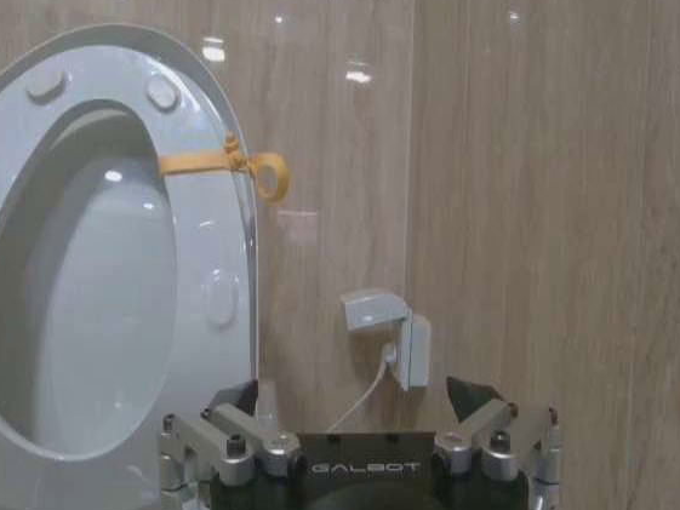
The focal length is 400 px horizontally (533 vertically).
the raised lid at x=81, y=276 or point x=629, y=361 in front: point x=629, y=361
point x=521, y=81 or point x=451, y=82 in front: point x=521, y=81
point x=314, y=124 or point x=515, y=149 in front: point x=515, y=149
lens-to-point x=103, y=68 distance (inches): 18.9
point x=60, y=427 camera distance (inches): 17.2
